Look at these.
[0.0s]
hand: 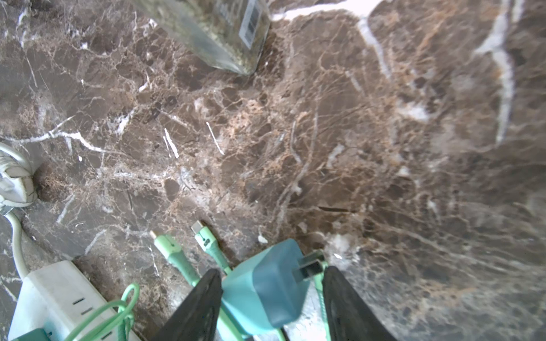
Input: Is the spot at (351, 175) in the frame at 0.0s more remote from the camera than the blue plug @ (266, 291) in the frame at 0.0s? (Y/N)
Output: Y
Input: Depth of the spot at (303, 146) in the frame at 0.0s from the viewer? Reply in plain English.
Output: The spot at (303, 146) in the frame at 0.0s sits about 124 mm away.
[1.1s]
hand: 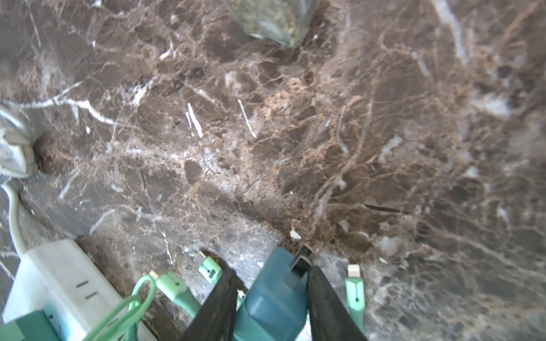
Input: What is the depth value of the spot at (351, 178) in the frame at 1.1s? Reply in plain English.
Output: About 110 mm.
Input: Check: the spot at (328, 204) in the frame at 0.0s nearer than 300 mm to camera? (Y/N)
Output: Y
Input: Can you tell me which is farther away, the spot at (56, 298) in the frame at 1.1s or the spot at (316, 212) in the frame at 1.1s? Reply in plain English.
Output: The spot at (56, 298) in the frame at 1.1s is further away.
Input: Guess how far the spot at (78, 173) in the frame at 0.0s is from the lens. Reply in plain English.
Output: Roughly 196 mm.
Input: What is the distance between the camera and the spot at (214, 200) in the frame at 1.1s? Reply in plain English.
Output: 138 mm, roughly.
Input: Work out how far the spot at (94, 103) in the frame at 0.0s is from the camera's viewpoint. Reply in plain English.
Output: I'd estimate 188 mm.
